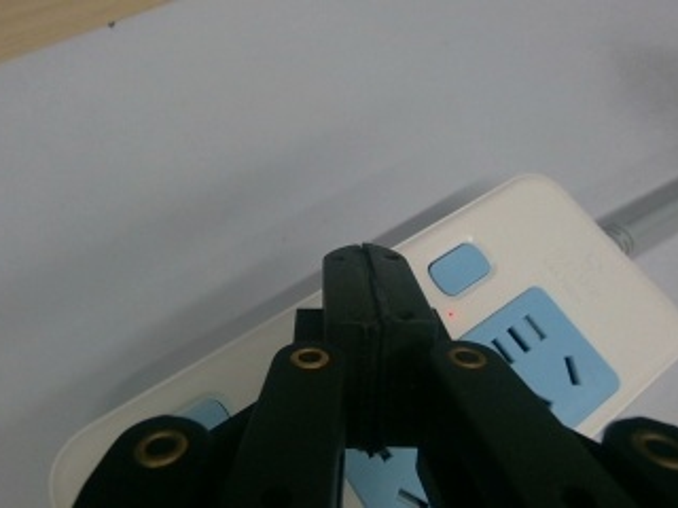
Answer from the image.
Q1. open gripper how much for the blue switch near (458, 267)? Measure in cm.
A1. Around 1.1 cm.

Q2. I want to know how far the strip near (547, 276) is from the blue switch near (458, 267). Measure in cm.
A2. Around 2.7 cm.

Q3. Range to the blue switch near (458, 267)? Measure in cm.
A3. Around 13.2 cm.

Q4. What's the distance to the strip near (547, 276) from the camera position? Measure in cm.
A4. Around 13.4 cm.

